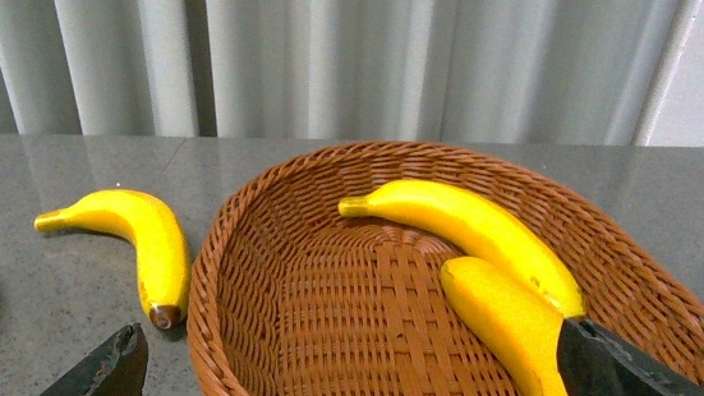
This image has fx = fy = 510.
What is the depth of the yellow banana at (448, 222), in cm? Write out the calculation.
True span ≈ 15.8 cm
Edges: (376, 189), (574, 279)
Apparent span = √((574 - 376)² + (279 - 189)²) = 217 px
Distance = focal length · true span / apparent span = 510 · 15.8 / 217 = 37.1 cm
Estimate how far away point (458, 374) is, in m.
0.283
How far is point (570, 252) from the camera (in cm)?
33.8
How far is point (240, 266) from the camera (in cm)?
32.2
